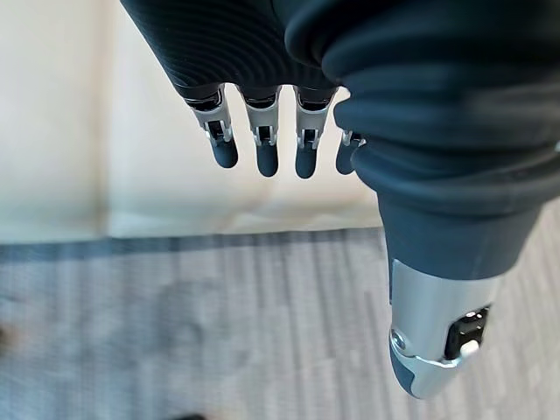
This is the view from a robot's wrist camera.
Q1. Range to pixel (404, 82)? Measure in cm.
A1. 5.0

Q2. Estimate the extra distance from the camera to pixel (380, 381) compared with pixel (212, 312). Measure in cm.
A2. 30.0

Q3. If I'm looking through this camera, how far away is pixel (106, 402)? Measure in cm.
A3. 49.1

Q4. Report the depth value at pixel (327, 84). Measure in cm.
A4. 8.7

Q5. Is the separation between pixel (332, 344) and the camera under 150 cm? Answer yes or no.
A5. yes

Q6. how far apart pixel (332, 344) and pixel (327, 84)
Measure in cm.
A6. 86.5

Q7. Judge whether pixel (261, 127) lies more than 10 cm away from the camera. Answer yes or no.
A7. yes

